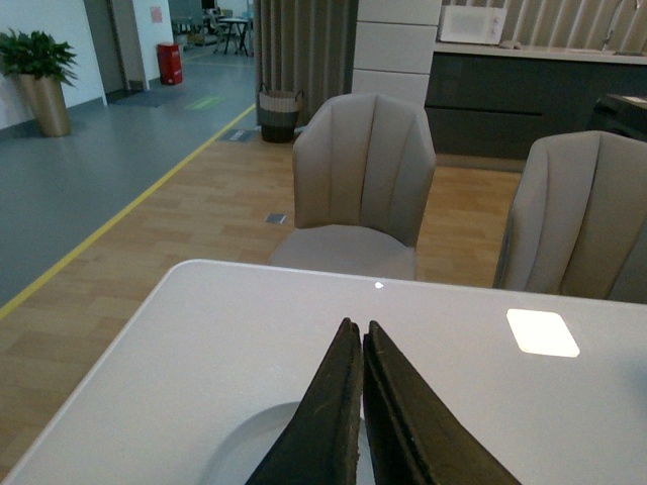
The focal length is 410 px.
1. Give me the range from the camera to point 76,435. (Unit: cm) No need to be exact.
46cm
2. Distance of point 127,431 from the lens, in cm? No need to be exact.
46cm
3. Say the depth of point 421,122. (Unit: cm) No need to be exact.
113cm
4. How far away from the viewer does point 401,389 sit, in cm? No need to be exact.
7cm
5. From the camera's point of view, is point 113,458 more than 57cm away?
Nope
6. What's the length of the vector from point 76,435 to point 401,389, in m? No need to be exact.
0.52m
